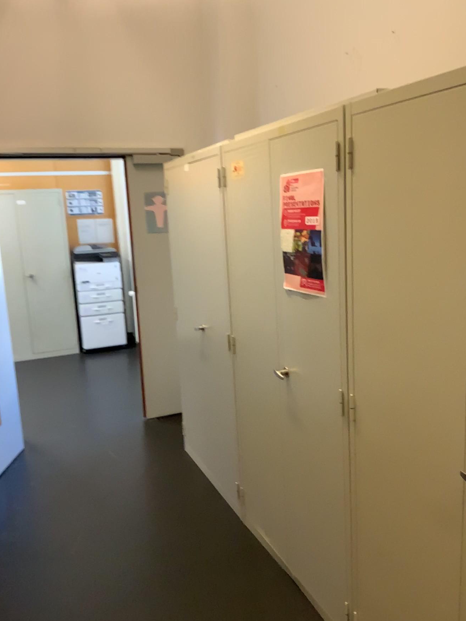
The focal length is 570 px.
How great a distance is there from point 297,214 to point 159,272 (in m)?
2.60

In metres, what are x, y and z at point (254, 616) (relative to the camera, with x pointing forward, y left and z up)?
(2.25, -0.09, -1.22)

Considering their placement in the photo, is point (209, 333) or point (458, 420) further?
point (209, 333)

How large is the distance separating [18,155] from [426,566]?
346 centimetres

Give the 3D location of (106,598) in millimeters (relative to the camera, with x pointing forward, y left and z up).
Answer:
(2406, 539, -1225)

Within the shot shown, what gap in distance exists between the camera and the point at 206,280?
3.03 metres

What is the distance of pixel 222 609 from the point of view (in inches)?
90.6

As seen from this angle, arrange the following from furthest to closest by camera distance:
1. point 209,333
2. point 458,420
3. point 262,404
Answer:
1. point 209,333
2. point 262,404
3. point 458,420

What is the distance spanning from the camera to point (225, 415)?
9.91 ft

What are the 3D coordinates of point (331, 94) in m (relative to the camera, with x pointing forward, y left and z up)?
(3.17, -0.55, 1.21)

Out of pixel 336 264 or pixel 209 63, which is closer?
pixel 336 264

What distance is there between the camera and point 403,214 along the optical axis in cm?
150

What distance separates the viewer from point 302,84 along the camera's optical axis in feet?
11.3

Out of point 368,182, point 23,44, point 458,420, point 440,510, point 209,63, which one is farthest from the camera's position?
point 209,63

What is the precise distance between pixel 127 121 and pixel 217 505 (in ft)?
8.85

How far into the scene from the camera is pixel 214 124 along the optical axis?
4.25 meters

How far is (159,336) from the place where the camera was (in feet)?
14.7

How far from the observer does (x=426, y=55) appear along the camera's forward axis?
244 cm

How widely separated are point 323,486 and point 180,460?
183 centimetres

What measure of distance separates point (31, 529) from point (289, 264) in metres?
2.01

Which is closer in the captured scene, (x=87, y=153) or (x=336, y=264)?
(x=336, y=264)

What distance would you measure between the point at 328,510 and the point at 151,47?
3.41m

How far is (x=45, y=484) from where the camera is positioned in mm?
3443
